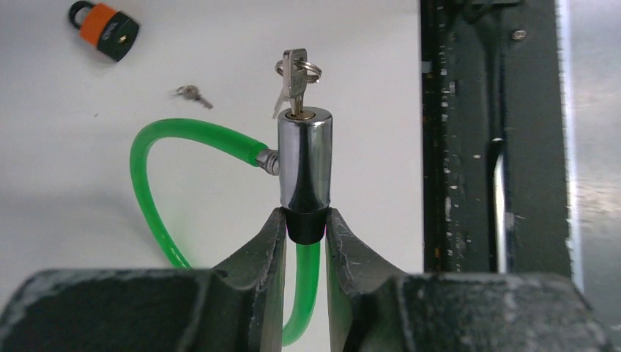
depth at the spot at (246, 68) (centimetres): 32.3
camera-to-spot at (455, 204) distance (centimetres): 31.1
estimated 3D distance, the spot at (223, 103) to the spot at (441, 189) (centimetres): 23.7
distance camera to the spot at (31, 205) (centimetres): 32.1
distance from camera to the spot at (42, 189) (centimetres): 32.1
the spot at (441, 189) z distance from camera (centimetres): 31.4
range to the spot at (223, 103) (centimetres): 32.2
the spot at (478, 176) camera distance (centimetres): 31.1
